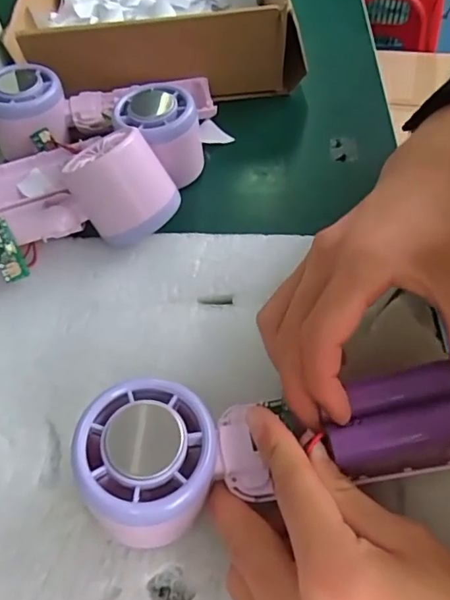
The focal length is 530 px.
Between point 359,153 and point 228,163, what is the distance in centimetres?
9.7

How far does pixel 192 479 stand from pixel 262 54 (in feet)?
1.059

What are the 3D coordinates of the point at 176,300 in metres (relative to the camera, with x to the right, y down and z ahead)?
(-0.028, 0.000, 0.309)

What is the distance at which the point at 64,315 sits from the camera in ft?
1.008

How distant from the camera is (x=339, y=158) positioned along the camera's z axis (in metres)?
0.385

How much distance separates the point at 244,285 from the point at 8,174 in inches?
7.45

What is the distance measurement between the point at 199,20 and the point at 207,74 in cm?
4.7

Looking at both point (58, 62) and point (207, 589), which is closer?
point (207, 589)

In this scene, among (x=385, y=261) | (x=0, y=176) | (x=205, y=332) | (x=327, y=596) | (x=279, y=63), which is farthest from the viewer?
(x=279, y=63)

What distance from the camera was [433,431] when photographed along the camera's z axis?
22.4cm

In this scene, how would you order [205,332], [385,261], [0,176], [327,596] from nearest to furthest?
[327,596]
[385,261]
[205,332]
[0,176]

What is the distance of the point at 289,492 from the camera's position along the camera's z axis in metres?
0.200

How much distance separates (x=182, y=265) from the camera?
12.58 inches

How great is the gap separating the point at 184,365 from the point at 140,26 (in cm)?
24.8

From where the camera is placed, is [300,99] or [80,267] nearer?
[80,267]

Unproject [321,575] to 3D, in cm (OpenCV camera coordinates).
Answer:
(3.0, 8.4, 16.8)

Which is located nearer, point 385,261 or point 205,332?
point 385,261

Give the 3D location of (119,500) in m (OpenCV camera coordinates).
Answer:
(-0.038, 0.072, 0.198)

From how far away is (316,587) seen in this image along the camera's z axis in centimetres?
16.6

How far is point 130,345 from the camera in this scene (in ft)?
0.962

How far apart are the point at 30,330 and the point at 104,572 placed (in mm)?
134

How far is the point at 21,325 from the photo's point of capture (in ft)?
1.003

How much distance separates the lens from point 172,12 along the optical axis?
45.5cm
